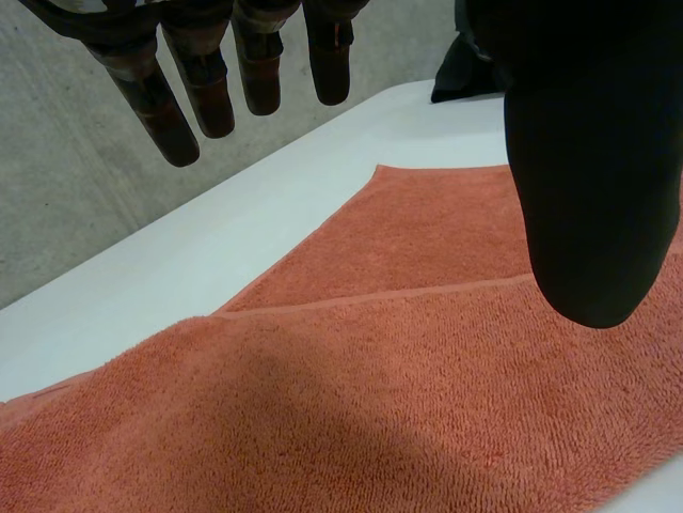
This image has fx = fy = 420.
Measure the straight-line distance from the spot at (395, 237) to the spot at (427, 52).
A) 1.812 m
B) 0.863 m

B

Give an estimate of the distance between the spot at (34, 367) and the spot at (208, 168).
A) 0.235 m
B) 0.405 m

B

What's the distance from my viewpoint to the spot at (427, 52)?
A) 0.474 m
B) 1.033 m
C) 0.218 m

B

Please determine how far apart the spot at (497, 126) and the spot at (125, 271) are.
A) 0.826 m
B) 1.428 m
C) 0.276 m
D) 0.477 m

D

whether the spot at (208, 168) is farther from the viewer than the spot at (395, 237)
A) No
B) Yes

B

